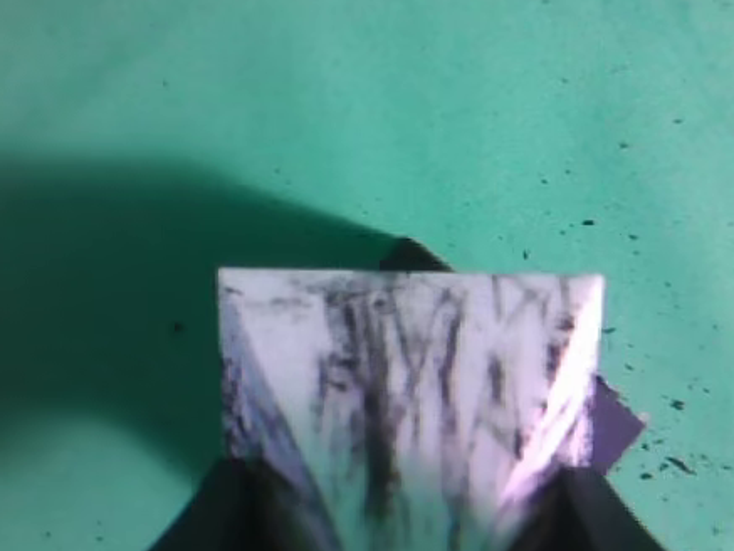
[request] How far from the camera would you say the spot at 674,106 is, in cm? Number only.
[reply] 21.5
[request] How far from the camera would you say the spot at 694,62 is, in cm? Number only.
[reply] 21.4
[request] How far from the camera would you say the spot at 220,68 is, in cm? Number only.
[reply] 22.5
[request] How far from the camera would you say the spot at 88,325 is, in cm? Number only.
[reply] 23.0
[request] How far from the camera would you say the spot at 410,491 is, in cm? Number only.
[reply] 10.0
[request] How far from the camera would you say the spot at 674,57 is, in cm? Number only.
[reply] 21.5
